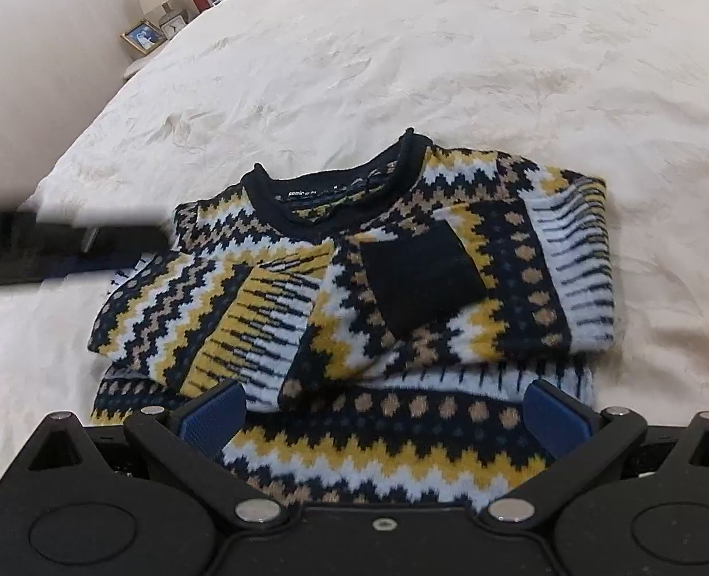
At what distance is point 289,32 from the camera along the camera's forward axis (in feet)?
2.165

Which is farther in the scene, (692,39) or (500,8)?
(500,8)

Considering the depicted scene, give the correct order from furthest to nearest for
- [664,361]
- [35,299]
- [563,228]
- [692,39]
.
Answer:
1. [35,299]
2. [692,39]
3. [563,228]
4. [664,361]

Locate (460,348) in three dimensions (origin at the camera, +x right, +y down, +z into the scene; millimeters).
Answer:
(58, 33, 230)

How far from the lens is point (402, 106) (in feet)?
1.274

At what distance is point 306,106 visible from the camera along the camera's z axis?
460mm

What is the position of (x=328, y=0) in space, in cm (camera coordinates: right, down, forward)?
(-6.3, -56.5, 71.5)

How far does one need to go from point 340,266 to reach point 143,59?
5.546ft

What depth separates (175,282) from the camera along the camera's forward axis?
13.57 inches

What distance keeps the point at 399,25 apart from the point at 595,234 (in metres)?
0.465

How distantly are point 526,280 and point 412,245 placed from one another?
0.256 ft

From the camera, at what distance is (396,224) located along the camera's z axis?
0.304m

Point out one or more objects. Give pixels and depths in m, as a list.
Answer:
- sweater [359,288]: 0.265 m
- dark cuff [420,277]: 0.261 m
- bed [497,52]: 0.396 m

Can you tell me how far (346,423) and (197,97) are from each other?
602 millimetres

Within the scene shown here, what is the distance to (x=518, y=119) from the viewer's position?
322 mm

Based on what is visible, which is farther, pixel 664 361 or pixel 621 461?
pixel 664 361

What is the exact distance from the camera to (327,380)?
0.241m

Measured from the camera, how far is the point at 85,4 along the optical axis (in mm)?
1210
